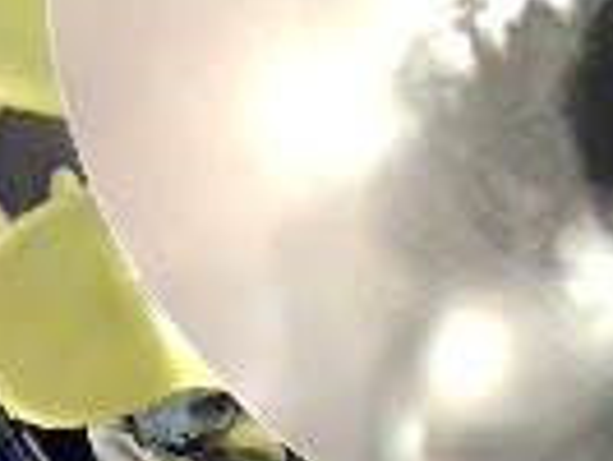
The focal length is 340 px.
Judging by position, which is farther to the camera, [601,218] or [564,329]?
[564,329]

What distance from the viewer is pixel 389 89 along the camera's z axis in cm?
11.5

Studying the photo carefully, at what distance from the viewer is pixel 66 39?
0.181 meters

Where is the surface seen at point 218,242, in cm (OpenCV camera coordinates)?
(-4.4, 0.6, 17.0)

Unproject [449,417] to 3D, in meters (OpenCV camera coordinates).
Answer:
(0.067, 0.088, 0.145)

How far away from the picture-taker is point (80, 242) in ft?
1.994

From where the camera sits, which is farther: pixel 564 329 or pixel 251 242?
pixel 251 242

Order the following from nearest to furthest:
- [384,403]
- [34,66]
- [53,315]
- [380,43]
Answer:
1. [380,43]
2. [384,403]
3. [34,66]
4. [53,315]

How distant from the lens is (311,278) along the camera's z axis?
15.3 centimetres

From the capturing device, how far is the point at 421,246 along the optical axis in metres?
0.129

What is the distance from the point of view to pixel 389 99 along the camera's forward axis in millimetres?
116

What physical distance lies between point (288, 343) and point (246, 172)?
3.42 inches

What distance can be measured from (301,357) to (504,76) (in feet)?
0.488

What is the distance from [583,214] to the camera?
0.082m

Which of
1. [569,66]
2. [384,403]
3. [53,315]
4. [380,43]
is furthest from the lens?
[53,315]

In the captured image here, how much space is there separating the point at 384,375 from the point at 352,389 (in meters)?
0.020

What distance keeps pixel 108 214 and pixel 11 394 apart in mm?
584

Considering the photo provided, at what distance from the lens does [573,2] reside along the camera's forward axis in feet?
0.224

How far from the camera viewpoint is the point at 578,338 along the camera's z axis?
11.1 centimetres

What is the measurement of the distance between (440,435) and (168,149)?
0.198 meters

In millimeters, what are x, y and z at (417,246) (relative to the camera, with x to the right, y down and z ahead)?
(42, 7, 129)

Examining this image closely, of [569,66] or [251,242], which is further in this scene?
[251,242]

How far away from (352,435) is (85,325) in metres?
0.657
